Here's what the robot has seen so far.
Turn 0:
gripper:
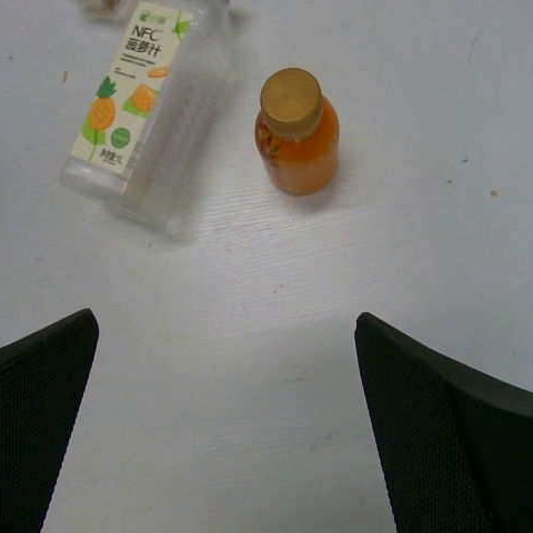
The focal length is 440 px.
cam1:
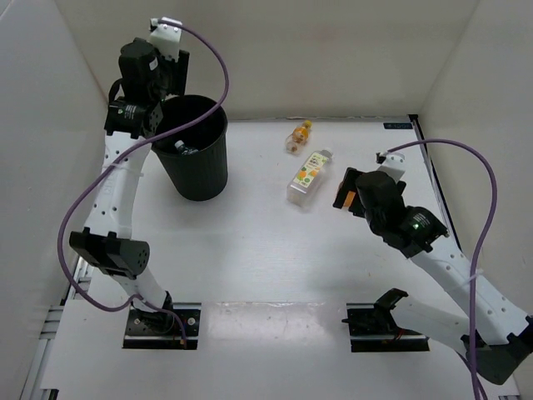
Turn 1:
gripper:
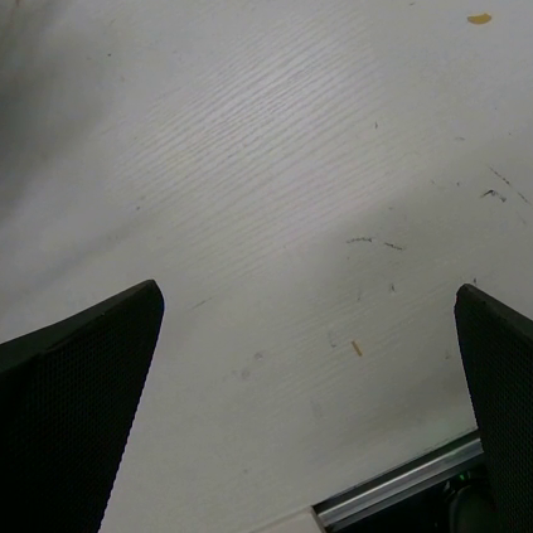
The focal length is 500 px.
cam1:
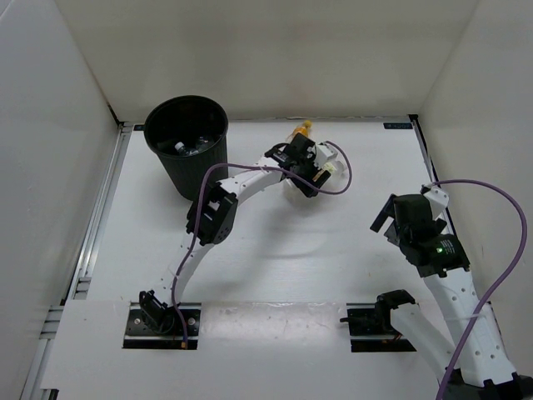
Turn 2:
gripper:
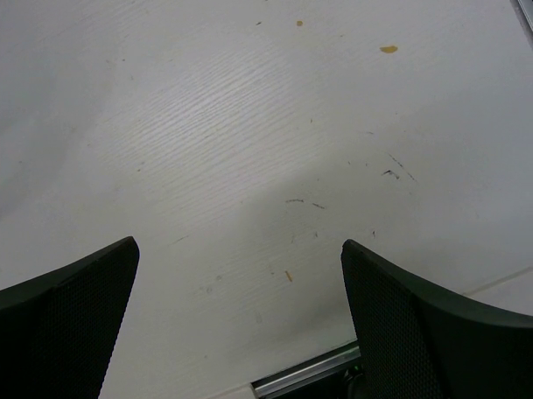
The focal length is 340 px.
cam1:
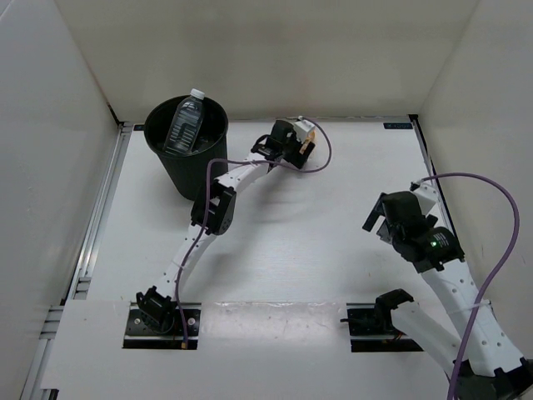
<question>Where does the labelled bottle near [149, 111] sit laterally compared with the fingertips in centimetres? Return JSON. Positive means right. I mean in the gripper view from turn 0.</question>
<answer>{"right_cm": -7}</answer>
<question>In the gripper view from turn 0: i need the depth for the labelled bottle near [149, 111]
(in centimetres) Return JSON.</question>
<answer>{"result_cm": 33}</answer>
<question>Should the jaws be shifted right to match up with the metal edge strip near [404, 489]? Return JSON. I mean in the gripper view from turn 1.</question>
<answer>{"result": true}</answer>
